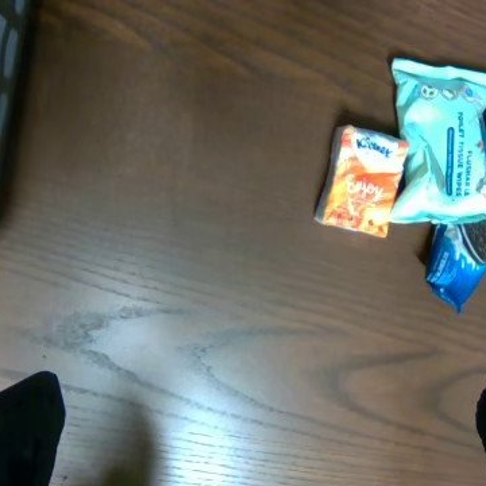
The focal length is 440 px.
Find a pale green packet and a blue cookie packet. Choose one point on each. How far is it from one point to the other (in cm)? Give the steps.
Pale green packet: at (446, 93), depth ≈ 31.2 cm
Blue cookie packet: at (467, 243), depth ≈ 33.4 cm
Gap in the image plane ≈ 11.0 cm
Depth gap = 33.4 - 31.2 = 2.2 cm
Distance = √(gap in the image plane² + depth gap²) = √(11.0² + 2.2²) = 11.2 cm
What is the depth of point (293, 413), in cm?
36.1
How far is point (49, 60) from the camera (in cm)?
29.7
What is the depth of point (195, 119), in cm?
31.8
